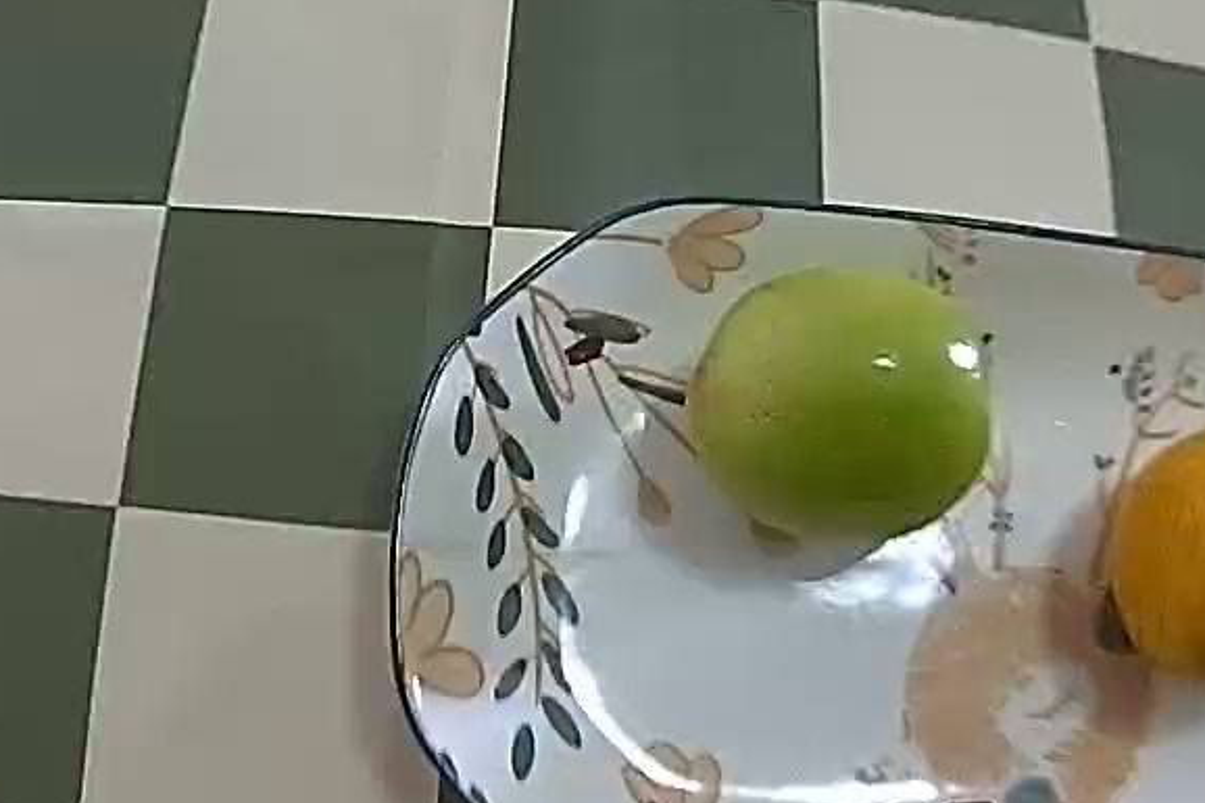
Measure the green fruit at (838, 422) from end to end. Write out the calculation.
Real size ≈ 5.1 cm
Edges: (828, 535), (853, 269)
Size in the image = sqrt((853 - 828)^2 + (535 - 269)^2) = 267 px
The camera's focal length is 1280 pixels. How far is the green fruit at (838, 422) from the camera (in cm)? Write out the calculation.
Depth = focal length * real size / size in the image = 1280 * 5.1 / 267 = 24.4 cm
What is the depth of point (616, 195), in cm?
30.1
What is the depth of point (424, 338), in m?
0.294
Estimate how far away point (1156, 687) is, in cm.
26.1
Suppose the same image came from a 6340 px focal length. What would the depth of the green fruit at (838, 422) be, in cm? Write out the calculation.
Depth = focal length * real size / size in the image = 6340 * 5.1 / 267 = 121.1 cm
